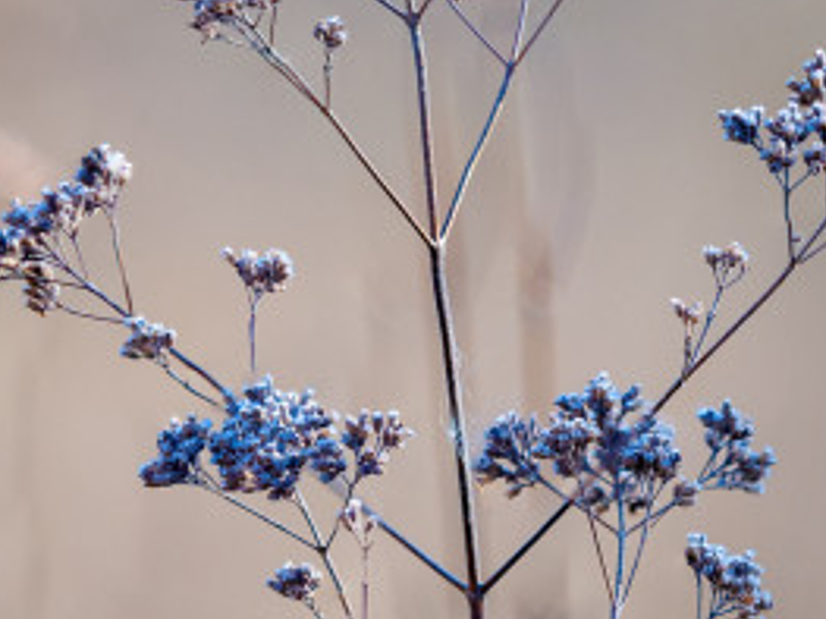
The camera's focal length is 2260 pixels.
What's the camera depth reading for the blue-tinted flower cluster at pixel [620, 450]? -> Approx. 26.7 cm.
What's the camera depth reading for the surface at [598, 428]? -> Approx. 27.1 cm.
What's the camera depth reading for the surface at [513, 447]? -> Approx. 27.6 cm.
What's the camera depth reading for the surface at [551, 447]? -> Approx. 27.1 cm.
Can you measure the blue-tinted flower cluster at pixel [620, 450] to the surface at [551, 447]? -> Approx. 0.9 cm.
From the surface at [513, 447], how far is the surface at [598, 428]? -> Approx. 1.2 cm.
